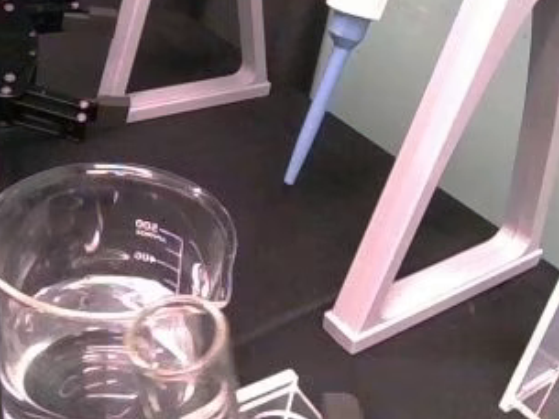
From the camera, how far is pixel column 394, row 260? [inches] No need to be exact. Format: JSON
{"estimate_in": 15}
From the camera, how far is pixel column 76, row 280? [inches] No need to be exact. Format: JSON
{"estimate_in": 12}
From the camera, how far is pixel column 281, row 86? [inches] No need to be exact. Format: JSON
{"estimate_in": 27}
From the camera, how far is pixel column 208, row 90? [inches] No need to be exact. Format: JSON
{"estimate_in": 25}
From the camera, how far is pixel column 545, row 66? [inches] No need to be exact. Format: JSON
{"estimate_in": 15}
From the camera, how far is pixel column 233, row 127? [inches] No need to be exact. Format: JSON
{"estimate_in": 24}
